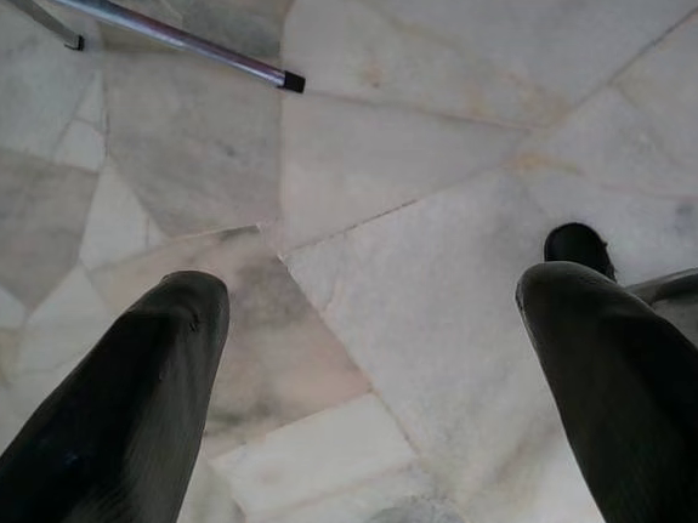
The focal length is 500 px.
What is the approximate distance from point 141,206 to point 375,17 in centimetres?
44.4

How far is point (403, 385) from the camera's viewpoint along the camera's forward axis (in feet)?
2.181

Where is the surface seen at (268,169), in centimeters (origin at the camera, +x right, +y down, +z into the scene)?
(-11.2, -12.8, 69.5)

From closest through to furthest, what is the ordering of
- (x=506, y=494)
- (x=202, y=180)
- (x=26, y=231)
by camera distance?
(x=506, y=494) < (x=202, y=180) < (x=26, y=231)

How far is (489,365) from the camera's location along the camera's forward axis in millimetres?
630

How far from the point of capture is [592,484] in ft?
0.264

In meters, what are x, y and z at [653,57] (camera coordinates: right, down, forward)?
(0.346, -0.232, 0.563)

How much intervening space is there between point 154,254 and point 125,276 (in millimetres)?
71

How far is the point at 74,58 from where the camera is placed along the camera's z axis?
79.6cm

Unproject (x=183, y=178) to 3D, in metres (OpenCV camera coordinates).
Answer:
(-0.245, -0.122, 0.739)

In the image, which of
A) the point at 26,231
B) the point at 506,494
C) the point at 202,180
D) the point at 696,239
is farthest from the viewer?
the point at 26,231

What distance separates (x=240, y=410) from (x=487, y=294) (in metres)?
0.402

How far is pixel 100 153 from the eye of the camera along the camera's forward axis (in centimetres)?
79.1

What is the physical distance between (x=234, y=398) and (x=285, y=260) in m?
0.229

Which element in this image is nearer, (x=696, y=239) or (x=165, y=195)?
(x=696, y=239)

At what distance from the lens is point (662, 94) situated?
0.563 m

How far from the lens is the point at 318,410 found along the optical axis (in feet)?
2.315

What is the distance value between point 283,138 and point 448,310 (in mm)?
322

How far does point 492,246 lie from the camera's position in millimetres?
620

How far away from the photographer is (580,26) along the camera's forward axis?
580 mm

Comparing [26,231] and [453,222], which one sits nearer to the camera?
[453,222]

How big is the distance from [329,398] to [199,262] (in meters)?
0.279

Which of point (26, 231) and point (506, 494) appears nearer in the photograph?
point (506, 494)
